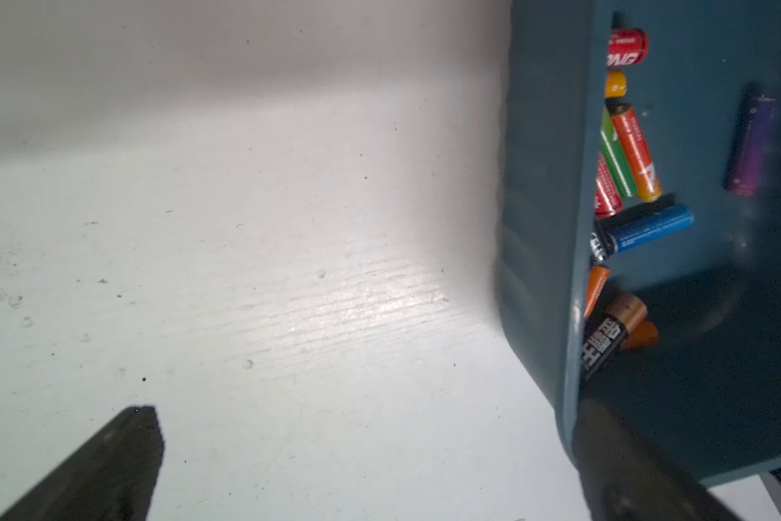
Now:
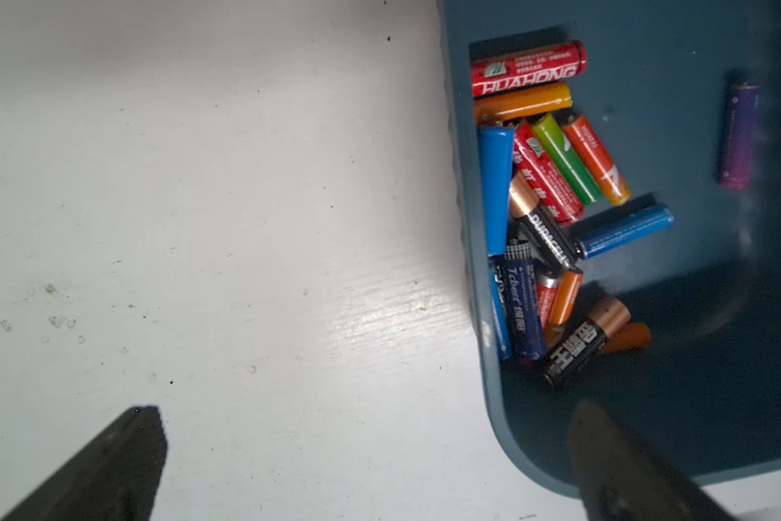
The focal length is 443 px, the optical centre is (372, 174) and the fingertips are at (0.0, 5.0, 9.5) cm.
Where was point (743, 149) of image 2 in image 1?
[755, 158]
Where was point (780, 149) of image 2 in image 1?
out of view
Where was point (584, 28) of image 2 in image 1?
[641, 19]
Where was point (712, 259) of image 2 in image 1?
[712, 264]
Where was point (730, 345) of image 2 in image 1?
[721, 348]
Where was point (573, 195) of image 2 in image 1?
[615, 187]
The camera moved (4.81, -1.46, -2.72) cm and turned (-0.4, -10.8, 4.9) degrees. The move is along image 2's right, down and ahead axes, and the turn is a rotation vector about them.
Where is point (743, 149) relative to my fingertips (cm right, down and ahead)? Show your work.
Same point in image 1: (755, 158)
Lens distortion: small
Without the rotation = (755, 158) rotated by (0.4, 10.8, -4.9) degrees = (928, 107)
Disparity in x = 928 − 743 = 185 px
Pixels from centre = 928 − 372 = 556 px
Depth = (focal length × move right − pixels from centre × move ahead) / disparity = (443 × 4.81 − 556 × (-2.72)) / 185 = (2130.83 − (-1512.32)) / 185 = 3643.15 / 185 = 19.7 cm
Right of the camera = (x − centre x) × depth / focal length = (743 − 372) × 19.7 / 443 = 16.5 cm
Down from the camera = (y − centre y) × depth / focal length = (149 − 174) × 19.7 / 443 = -1.1 cm
From the fingertips = (right, down, depth) − fingertips = (16.5, -1.1, 19.7) − (0.0, 5.0, 9.5) = (16.5, -6.1, 10.2) cm
Between the fingers? no
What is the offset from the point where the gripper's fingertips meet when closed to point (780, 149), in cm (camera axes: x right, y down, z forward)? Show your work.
Same point in image 1: out of view, so can't triangulate
Depth by eye ≈ 19.5 cm
Right of the camera = (x − centre x) × depth / focal length = (780 − 372) × 19.5 / 443 = 18.0 cm
Down from the camera = (y − centre y) × depth / focal length = (149 − 174) × 19.5 / 443 = -1.1 cm
From the fingertips = (right, down, depth) − fingertips = (18.0, -1.1, 19.5) − (0.0, 5.0, 9.5) = (18.0, -6.1, 10.0) cm
Between the fingers? no
